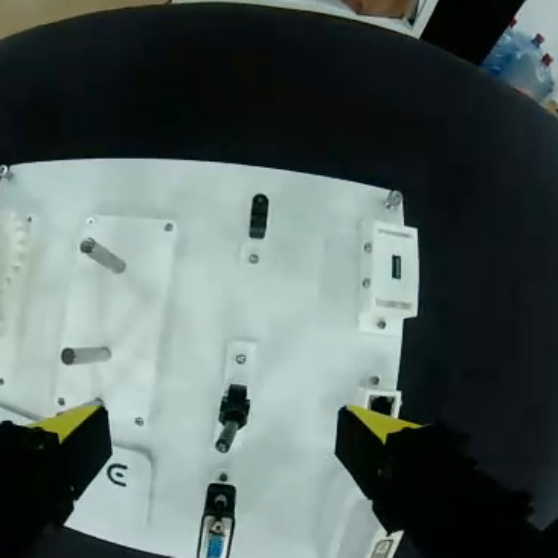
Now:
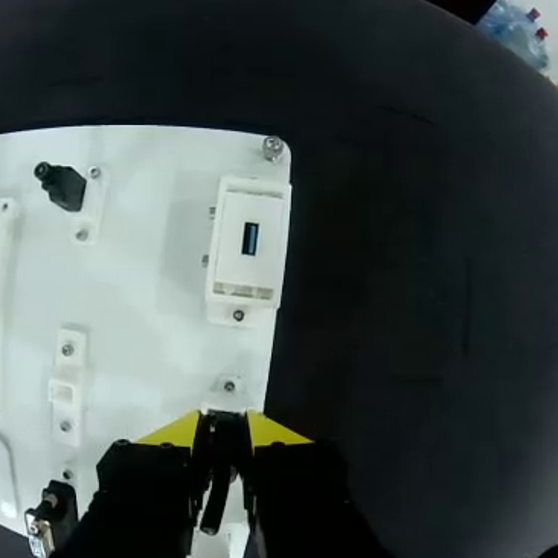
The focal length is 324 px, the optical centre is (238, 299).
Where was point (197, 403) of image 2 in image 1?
[352, 395]
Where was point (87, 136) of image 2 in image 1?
[239, 173]
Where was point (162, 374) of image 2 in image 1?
[324, 373]
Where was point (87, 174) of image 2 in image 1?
[248, 207]
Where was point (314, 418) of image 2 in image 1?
[425, 404]
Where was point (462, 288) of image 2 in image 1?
[513, 301]
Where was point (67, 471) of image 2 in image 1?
[223, 474]
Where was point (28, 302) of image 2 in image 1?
[193, 317]
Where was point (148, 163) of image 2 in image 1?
[302, 204]
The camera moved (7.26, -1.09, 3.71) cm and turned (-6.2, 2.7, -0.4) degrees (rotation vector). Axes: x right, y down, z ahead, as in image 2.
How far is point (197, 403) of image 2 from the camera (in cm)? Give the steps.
Same point in image 1: (352, 395)
Lens distortion: too large to triangulate
Depth ~ 13.9 cm
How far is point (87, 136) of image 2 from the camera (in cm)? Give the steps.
Same point in image 1: (239, 173)
Lens distortion: too large to triangulate
Depth ~ 14.0 cm
